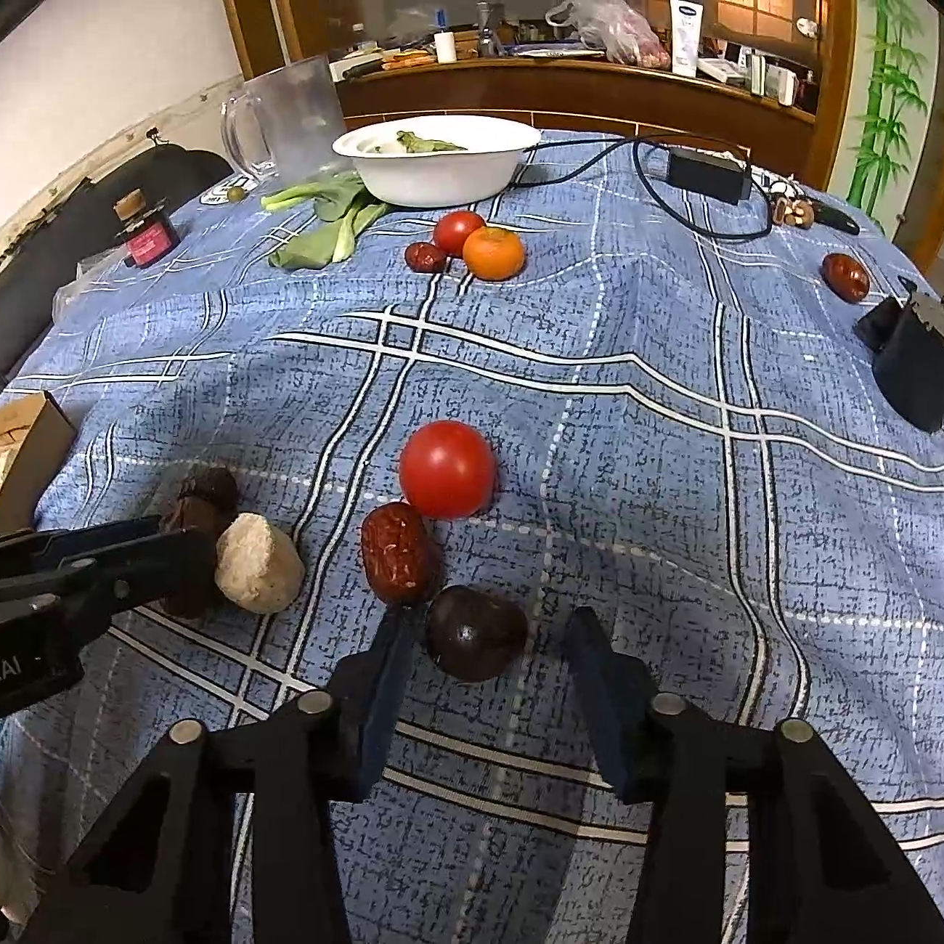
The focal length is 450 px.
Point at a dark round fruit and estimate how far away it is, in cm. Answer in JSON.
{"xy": [477, 632], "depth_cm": 11.0}
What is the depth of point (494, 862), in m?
0.092
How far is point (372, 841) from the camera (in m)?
0.096
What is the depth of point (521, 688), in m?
0.118
